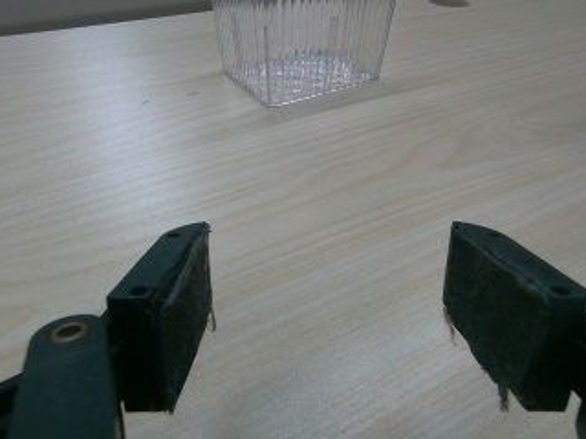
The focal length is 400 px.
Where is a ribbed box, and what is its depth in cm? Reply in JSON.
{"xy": [303, 46], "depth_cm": 24.7}
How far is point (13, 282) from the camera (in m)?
0.15
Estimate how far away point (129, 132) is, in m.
0.24
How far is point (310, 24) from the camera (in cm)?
24.0
